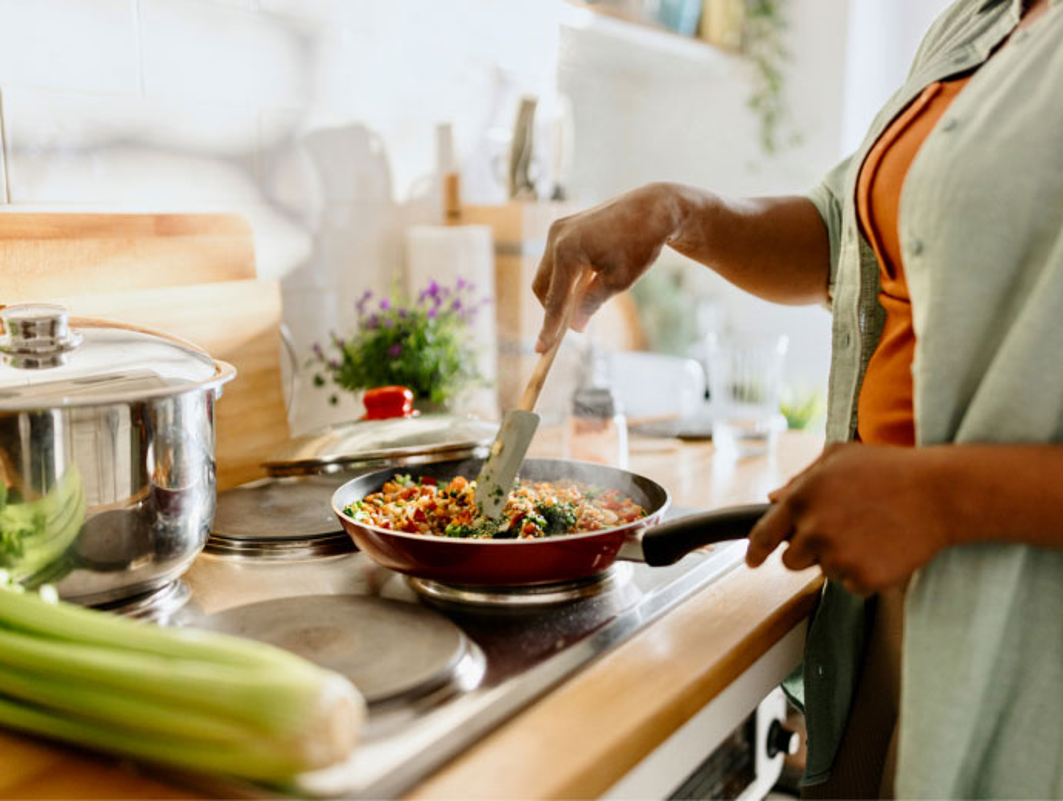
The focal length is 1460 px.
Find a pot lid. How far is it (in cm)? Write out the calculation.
Position in the image: (384, 442)
Edge pixels: (264, 464), (495, 430)
Size in the image = √((495 - 264)² + (464 - 430)²) = 233 px
Real size ≈ 20.8 cm
Depth = focal length × real size / size in the image = 1460 × 20.8 / 233 = 130.3 cm
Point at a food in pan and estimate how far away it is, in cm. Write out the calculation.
Position in the image: (513, 521)
Edge pixels: (347, 509), (643, 512)
Size in the image = √((643 - 347)² + (512 - 509)²) = 296 px
Real size ≈ 22.9 cm
Depth = focal length × real size / size in the image = 1460 × 22.9 / 296 = 113.0 cm
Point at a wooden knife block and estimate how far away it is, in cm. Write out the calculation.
Position in the image: (523, 301)
Edge pixels: (504, 205), (519, 396)
Size in the image = √((519 - 504)² + (396 - 205)²) = 192 px
Real size ≈ 24.0 cm
Depth = focal length × real size / size in the image = 1460 × 24.0 / 192 = 182.5 cm
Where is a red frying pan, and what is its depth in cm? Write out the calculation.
Position in the image: (546, 549)
Edge pixels: (352, 533), (761, 515)
Size in the image = √((761 - 352)² + (533 - 515)²) = 409 px
Real size ≈ 28.9 cm
Depth = focal length × real size / size in the image = 1460 × 28.9 / 409 = 103.2 cm
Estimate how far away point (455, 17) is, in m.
1.760
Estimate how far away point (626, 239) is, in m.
1.176
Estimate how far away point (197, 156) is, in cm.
140.8
